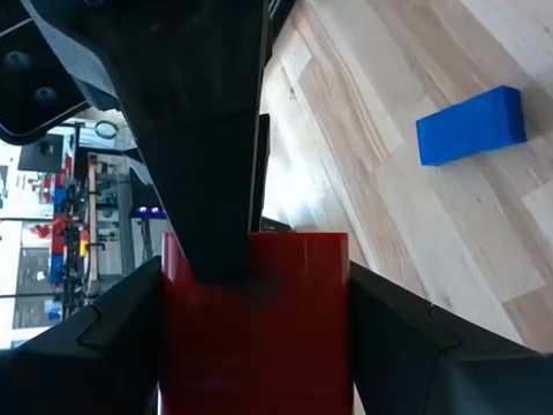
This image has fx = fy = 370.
| the blue block at [471, 125] grip opening (cm) | 3.3 |
| the red block at [255, 311] ↔ the blue block at [471, 125] distance (cm) | 22.4 |
| the blue block at [471, 125] depth (cm) | 23.2 |
